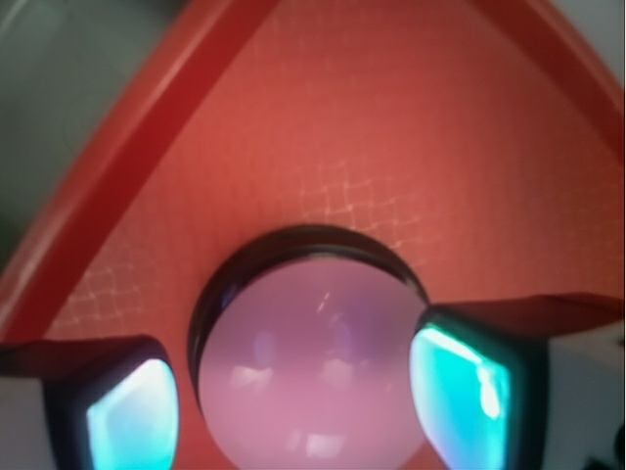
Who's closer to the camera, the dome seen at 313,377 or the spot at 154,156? dome seen at 313,377
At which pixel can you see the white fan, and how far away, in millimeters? Can't see any white fan.
